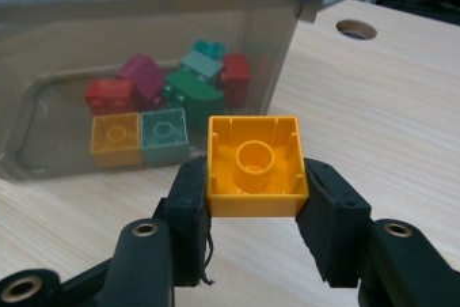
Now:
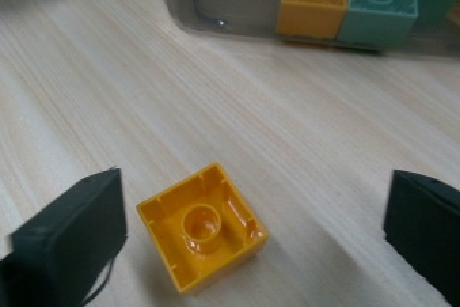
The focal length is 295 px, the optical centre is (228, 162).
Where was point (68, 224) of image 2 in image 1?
on the gripper
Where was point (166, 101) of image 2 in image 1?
out of view
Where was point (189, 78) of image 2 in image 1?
[16, 226]
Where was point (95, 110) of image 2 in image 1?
out of view
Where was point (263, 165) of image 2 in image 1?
hidden
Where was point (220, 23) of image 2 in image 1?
[42, 170]
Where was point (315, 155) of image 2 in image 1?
hidden
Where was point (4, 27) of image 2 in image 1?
out of view
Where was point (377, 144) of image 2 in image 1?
hidden
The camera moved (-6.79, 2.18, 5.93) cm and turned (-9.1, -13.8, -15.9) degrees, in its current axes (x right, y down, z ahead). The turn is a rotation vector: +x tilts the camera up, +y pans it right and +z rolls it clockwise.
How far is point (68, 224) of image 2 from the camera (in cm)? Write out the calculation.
Same point in image 1: it moves with the camera, so can't triangulate
Depth by eye ≈ 6.2 cm
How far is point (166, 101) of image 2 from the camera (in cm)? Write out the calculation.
Same point in image 1: out of view, so can't triangulate
Depth by eye ≈ 14.8 cm
